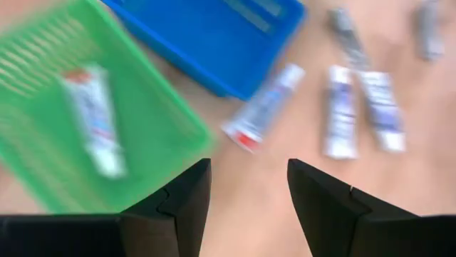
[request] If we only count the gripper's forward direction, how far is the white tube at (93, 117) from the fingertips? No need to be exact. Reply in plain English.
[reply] Approximately 9 centimeters.
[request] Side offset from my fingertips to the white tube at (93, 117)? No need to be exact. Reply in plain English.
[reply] Looks like 13 centimeters left.
